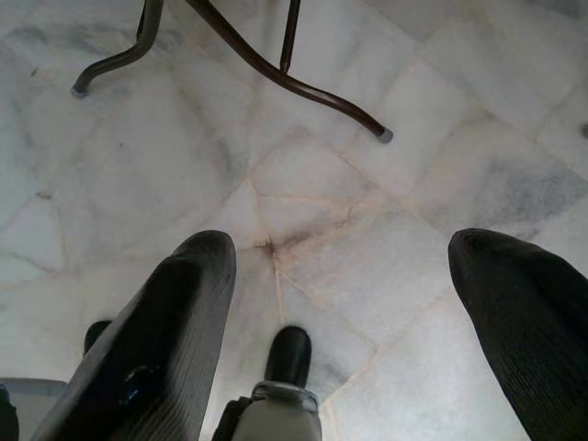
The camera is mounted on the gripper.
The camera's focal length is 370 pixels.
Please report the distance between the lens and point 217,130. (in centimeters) 73.8 cm
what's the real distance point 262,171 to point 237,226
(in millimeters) 116 mm
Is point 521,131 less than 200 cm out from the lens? yes
